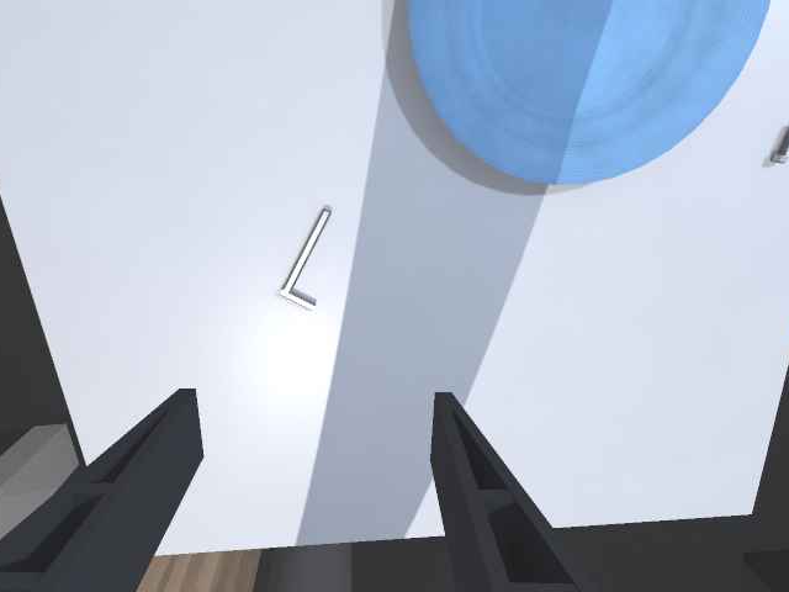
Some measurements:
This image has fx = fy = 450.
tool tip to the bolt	39.0 centimeters
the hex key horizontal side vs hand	left
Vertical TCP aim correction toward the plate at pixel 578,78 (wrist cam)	up
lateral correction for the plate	right
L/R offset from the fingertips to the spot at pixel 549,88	13.1 centimeters to the right
